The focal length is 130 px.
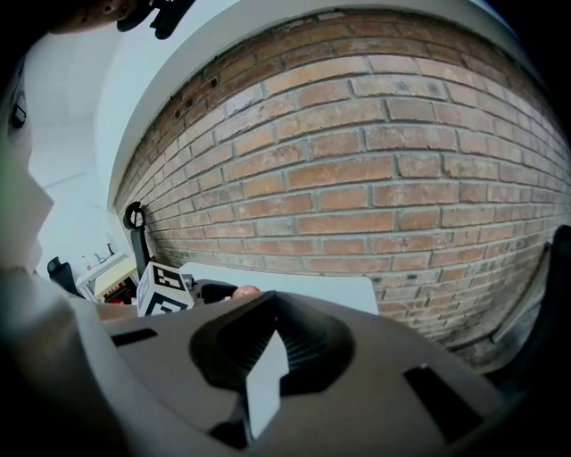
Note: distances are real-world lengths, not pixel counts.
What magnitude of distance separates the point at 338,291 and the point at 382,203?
0.744 ft

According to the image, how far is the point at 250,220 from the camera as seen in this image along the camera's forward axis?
0.376m

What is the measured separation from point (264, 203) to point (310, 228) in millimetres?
132

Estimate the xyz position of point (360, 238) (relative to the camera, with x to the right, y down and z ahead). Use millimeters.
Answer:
(179, 26, 292)

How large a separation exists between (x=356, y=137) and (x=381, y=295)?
1.388ft

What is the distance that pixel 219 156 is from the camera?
330 mm

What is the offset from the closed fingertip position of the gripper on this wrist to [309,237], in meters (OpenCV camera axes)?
(0.069, -0.027, 0.230)

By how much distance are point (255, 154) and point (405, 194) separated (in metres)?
0.348

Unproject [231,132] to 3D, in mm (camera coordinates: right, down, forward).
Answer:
(-137, -245, 292)

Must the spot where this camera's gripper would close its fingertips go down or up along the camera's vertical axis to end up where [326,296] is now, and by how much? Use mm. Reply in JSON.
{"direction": "down", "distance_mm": 113}

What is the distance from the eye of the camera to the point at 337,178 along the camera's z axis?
26.2 centimetres

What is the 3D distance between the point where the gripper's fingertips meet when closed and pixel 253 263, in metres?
0.353

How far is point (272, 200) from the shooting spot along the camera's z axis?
33.0 cm

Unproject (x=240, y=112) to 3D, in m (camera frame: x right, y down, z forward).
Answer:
(-0.109, -0.286, 0.264)

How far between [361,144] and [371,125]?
1.75 inches

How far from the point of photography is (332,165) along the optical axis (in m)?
0.255

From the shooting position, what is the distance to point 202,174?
1.220 ft

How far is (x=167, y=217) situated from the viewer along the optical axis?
0.527 metres

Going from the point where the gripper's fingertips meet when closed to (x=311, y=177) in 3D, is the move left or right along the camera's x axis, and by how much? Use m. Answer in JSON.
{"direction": "right", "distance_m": 0.066}

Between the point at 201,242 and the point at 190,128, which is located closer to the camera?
the point at 190,128

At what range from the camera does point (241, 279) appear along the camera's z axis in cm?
42.1

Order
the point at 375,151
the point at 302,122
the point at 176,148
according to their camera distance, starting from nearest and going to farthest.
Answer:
the point at 375,151, the point at 302,122, the point at 176,148

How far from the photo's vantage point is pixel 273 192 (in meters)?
0.322

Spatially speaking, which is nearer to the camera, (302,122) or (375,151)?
(375,151)

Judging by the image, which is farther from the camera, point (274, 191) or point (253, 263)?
point (253, 263)

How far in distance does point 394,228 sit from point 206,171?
0.529 metres

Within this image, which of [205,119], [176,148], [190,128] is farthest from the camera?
[176,148]
